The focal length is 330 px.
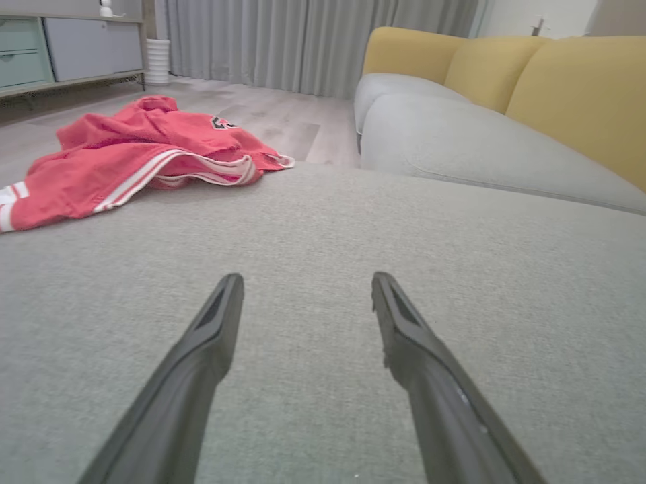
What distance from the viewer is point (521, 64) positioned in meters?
1.504

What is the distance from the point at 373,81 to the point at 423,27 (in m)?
1.694

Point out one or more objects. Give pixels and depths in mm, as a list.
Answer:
- garment (132, 157): 302 mm

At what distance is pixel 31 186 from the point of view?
0.978ft

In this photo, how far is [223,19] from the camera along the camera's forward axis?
330.3cm

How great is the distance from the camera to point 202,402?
0.229ft

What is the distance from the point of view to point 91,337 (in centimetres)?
17.4

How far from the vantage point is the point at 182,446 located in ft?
0.191

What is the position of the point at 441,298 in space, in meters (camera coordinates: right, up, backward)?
(0.082, -0.039, -0.231)

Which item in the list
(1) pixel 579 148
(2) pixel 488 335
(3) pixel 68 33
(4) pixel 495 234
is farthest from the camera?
(3) pixel 68 33

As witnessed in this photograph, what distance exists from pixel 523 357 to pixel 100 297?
262 millimetres

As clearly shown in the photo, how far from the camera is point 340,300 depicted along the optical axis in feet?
0.714

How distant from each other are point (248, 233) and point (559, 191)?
0.640 meters

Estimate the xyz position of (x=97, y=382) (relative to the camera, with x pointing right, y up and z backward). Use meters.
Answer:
(-0.114, -0.071, -0.155)

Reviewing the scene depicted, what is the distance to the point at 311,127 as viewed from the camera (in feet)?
7.402

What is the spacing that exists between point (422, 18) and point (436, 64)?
1.025m

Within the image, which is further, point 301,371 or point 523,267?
point 523,267

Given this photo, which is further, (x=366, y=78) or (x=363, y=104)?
(x=366, y=78)
